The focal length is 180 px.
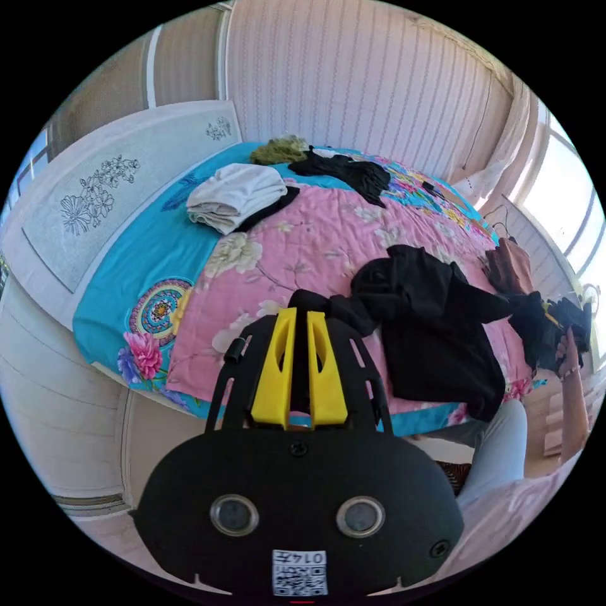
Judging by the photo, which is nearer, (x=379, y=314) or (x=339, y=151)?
(x=379, y=314)

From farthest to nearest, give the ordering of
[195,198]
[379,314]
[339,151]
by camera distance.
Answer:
1. [339,151]
2. [195,198]
3. [379,314]

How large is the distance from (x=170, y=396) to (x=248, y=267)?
0.355 m

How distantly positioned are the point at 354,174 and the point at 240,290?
0.980m

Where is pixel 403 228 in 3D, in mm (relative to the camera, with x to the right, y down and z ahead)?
(404, -334, 627)

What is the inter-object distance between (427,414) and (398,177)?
1488 millimetres

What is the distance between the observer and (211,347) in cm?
32.3

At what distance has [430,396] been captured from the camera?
0.299 meters

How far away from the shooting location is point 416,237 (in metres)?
0.610

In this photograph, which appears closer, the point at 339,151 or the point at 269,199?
the point at 269,199

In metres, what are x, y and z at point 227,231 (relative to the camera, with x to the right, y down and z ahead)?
(-0.243, -0.239, 0.491)

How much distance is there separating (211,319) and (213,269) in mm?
149

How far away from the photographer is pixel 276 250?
47.3cm

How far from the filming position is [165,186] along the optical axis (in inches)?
25.35

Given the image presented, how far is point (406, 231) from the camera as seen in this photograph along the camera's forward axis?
61.9 centimetres

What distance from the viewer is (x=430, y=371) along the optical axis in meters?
0.310

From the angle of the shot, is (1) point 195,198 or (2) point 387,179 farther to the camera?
(2) point 387,179

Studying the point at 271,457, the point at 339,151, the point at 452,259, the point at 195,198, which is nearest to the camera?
the point at 271,457

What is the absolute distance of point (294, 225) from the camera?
537 mm

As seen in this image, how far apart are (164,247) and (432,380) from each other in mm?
848

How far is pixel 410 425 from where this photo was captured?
0.302 metres

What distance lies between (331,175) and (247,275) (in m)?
0.829

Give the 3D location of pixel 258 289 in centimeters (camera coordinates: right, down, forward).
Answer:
(-10.7, -4.5, 39.3)
